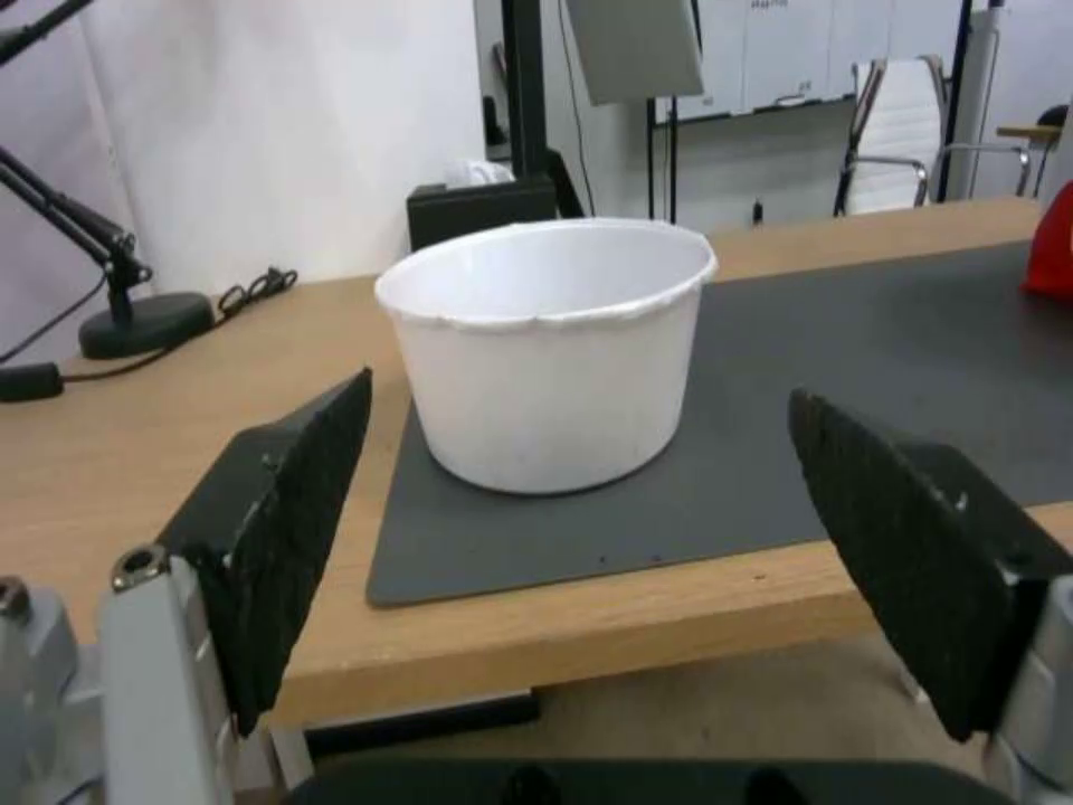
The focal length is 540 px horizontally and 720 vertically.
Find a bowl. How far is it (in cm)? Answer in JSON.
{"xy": [548, 348], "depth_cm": 28.1}
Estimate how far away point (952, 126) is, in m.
2.95
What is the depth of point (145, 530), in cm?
34.6
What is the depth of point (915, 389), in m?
0.39
